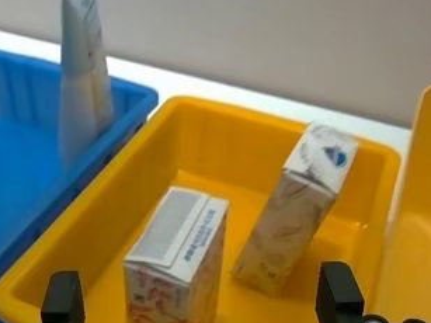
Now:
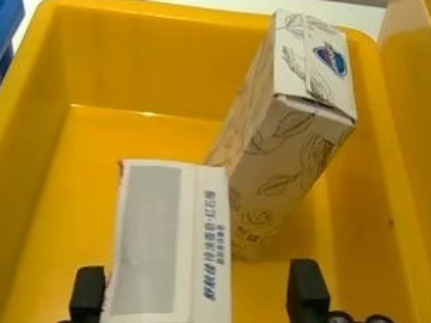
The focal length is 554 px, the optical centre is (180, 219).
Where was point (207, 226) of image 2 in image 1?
[201, 227]
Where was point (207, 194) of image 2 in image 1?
[209, 211]
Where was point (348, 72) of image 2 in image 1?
[347, 166]
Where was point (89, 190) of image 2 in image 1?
hidden
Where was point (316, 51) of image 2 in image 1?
[325, 148]
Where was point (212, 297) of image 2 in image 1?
[188, 259]
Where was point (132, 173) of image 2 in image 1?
[172, 193]
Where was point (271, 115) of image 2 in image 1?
[281, 182]
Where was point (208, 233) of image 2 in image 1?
[201, 230]
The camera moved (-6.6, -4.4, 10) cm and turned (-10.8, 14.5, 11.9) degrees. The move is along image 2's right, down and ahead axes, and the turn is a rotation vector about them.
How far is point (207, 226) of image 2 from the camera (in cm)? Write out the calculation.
Same point in image 1: (201, 227)
Lens distortion: small
With the camera's turn undone = (201, 227) rotated by (10.8, -14.5, -11.9) degrees = (49, 131)
Shift in x = 49 - 207 = -158 px
Pixels from centre = 49 - 180 = -131 px
Depth = (focal length * move right - pixels from centre * move ahead) / shift = (554 * (-6.6) - (-131) * 10) / (-158) = (-3656.4 - (-1310)) / (-158) = -2346.4 / (-158) = 14.9 cm
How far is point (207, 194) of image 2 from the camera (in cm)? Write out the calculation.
Same point in image 1: (209, 211)
Lens distortion: small
With the camera's turn undone = (209, 211) rotated by (10.8, -14.5, -11.9) degrees = (53, 113)
Shift in x = 53 - 207 = -154 px
Pixels from centre = 53 - 180 = -127 px
Depth = (focal length * move right - pixels from centre * move ahead) / shift = (554 * (-6.6) - (-127) * 10) / (-154) = (-3656.4 - (-1270)) / (-154) = -2386.4 / (-154) = 15.5 cm
